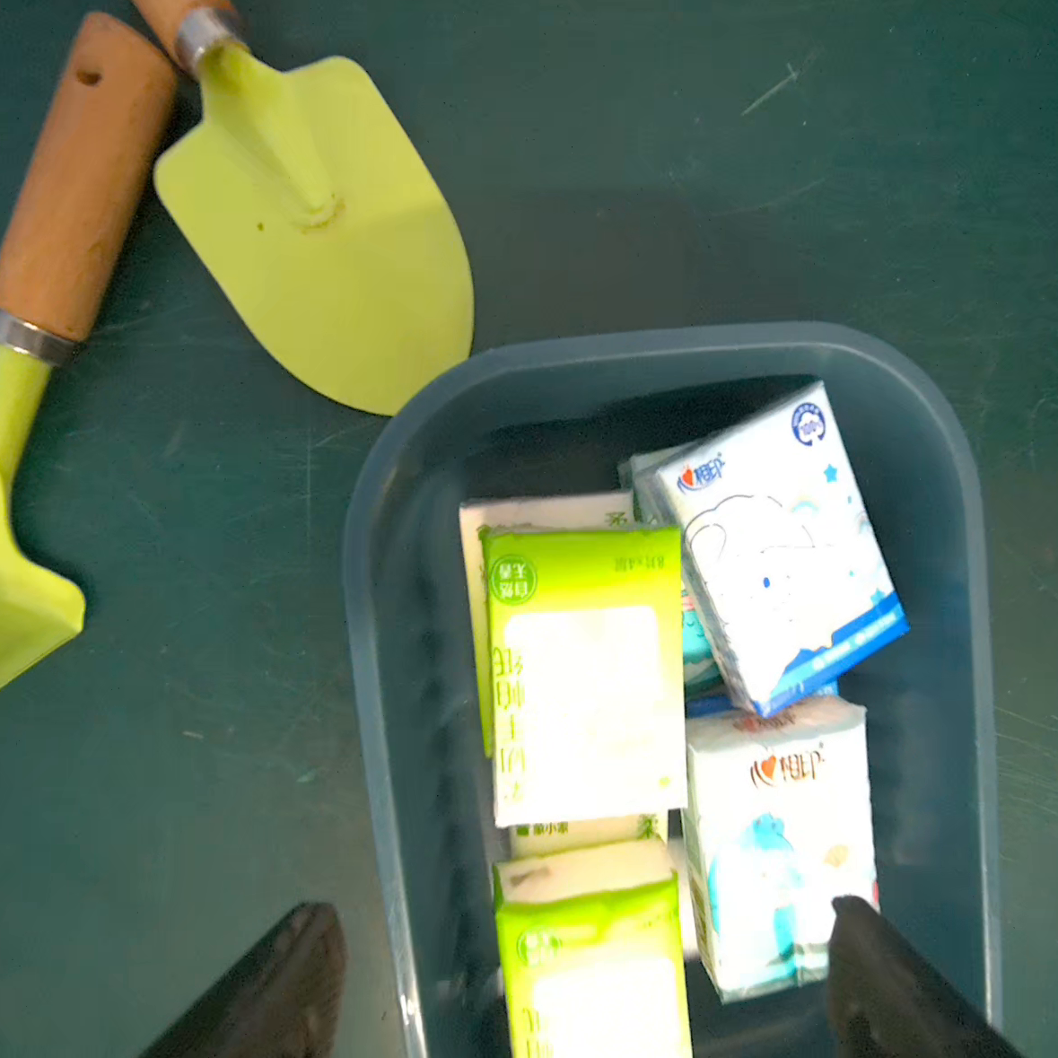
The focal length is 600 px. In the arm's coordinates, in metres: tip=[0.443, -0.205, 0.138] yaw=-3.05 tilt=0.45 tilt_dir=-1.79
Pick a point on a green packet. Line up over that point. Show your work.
Green packet: at (584, 672)
Spot straight below the gripper: (550, 743)
Offset right in the image ~ 0.009 m
Offset up in the image ~ 0.017 m
Image right, in the arm's axes = (cos(yaw), sin(yaw)) = (cos(-3.05), sin(-3.05)) = (-0.996, -0.091)
Image up, in the arm's axes = (-sin(yaw), cos(yaw)) = (0.091, -0.996)
Move = offset right * image right + offset up * image up = 0.009 * (-0.996, -0.091) + 0.017 * (0.091, -0.996) = (-0.007, -0.018) m
Goal = tip + move = (0.443, -0.205) + (-0.007, -0.018) = (0.436, -0.223) m
Distance to move = sqrt((-0.007)**2 + (-0.018)**2) = 0.019 m
Lined up before moving (within 0.02 m)? 0.019 < 0.02, so yes
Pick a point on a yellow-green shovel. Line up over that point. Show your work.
Yellow-green shovel: at (312, 235)
Spot straight below the gripper: (550, 743)
Offset right in the image ~ -0.069 m
Offset up in the image ~ 0.136 m
Image right, in the arm's axes = (cos(yaw), sin(yaw)) = (cos(-3.05), sin(-3.05)) = (-0.996, -0.091)
Image up, in the arm's axes = (-sin(yaw), cos(yaw)) = (0.091, -0.996)
Move = offset right * image right + offset up * image up = -0.069 * (-0.996, -0.091) + 0.136 * (0.091, -0.996) = (0.081, -0.129) m
Goal = tip + move = (0.443, -0.205) + (0.081, -0.129) = (0.524, -0.334) m
Distance to move = sqrt(0.081**2 + (-0.129)**2) = 0.152 m
Lined up before moving (within 0.02 m)? 0.152 >= 0.02, so no
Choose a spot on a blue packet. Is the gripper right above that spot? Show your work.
Blue packet: at (779, 841)
Spot straight below the gripper: (550, 743)
Offset right in the image ~ 0.066 m
Offset up in the image ~ -0.030 m
Image right, in the arm's axes = (cos(yaw), sin(yaw)) = (cos(-3.05), sin(-3.05)) = (-0.996, -0.091)
Image up, in the arm's axes = (-sin(yaw), cos(yaw)) = (0.091, -0.996)
Move = offset right * image right + offset up * image up = 0.066 * (-0.996, -0.091) + (-0.030) * (0.091, -0.996) = (-0.068, 0.024) m
Goal = tip + move = (0.443, -0.205) + (-0.068, 0.024) = (0.375, -0.181) m
Distance to move = sqrt((-0.068)**2 + 0.024**2) = 0.072 m
Lined up (within 0.02 m)? 0.072 >= 0.02, so no
